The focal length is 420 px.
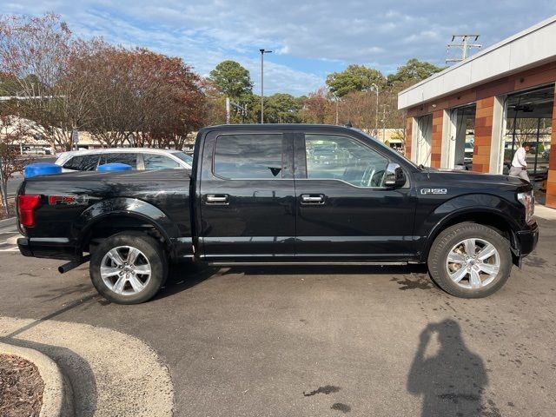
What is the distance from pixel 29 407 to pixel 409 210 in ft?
12.3

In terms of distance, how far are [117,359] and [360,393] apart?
1.99 meters

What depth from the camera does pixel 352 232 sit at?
464 centimetres

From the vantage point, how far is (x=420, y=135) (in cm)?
2345

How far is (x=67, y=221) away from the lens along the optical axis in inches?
181

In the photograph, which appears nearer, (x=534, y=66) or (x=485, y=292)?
(x=485, y=292)

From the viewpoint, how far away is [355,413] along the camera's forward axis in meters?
2.81

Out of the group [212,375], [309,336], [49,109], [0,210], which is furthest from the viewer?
[49,109]

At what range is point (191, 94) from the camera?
28.4 m

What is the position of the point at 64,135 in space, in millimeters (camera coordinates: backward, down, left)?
(-17438, -3018, 8768)

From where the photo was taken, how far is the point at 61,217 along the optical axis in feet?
15.1

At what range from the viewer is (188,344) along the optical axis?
380 centimetres

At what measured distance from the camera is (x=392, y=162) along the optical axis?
4.65 metres

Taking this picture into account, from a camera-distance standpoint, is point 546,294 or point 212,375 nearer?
point 212,375

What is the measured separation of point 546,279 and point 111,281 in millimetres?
5270

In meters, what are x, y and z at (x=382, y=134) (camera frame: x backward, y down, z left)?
(-50.25, -8.80, -12.40)

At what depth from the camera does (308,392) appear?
305cm

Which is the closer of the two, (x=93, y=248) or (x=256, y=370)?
(x=256, y=370)

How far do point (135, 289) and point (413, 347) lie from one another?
9.67ft

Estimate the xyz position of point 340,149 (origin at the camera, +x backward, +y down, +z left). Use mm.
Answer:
(-4695, -649, -688)

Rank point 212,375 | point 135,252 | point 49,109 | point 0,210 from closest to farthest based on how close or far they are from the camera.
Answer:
1. point 212,375
2. point 135,252
3. point 0,210
4. point 49,109

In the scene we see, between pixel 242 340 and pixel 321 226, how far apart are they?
149cm

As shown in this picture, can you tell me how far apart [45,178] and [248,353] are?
2.94 meters
